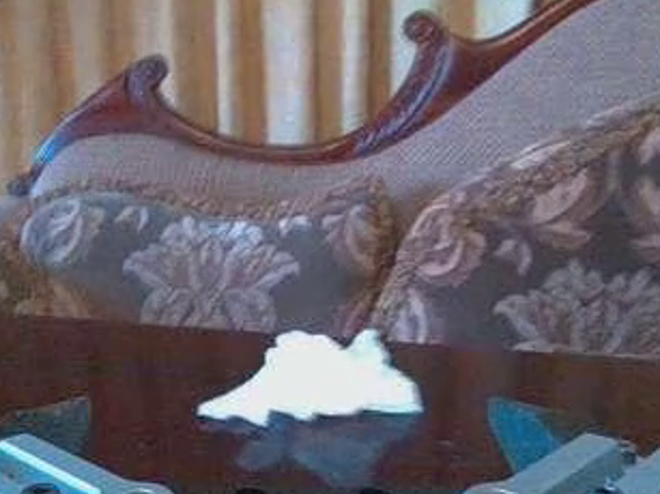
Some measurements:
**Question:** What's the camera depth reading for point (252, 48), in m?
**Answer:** 2.24

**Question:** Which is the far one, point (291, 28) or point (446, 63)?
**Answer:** point (291, 28)

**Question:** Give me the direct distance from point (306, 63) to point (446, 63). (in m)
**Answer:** 0.63

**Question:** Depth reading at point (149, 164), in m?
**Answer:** 1.71

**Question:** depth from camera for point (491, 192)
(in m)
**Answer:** 1.45

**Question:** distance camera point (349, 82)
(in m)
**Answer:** 2.22

